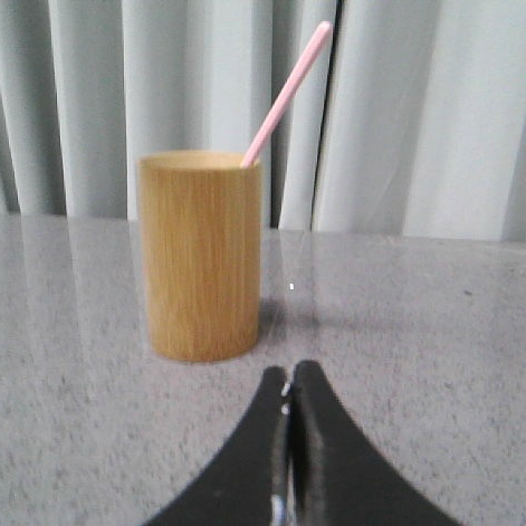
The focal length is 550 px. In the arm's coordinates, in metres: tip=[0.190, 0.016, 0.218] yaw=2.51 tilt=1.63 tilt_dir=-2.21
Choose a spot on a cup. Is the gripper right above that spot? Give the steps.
Cup: pixel (200, 201)
Spot straight below the gripper: below the picture
Gap right in the picture ≈ -0.059 m
Gap up in the picture ≈ 0.227 m
Picture right, in the arm's axes = (cos(yaw), sin(yaw)) = (cos(2.51), sin(2.51)) = (-0.807, 0.590)
Picture up, in the arm's axes = (-sin(yaw), cos(yaw)) = (-0.590, -0.807)
Move = gap right × picture right + gap up × picture up = -0.059 × (-0.807, 0.590) + 0.227 × (-0.590, -0.807) = (-0.086, -0.218) m
Target = tip + move = (0.190, 0.016) + (-0.086, -0.218) = (0.104, -0.202) m
Distance to move = √((-0.086)² + (-0.218)²) = 0.234 m
Lined up (within 0.02 m)? 0.234 ≥ 0.02, so no
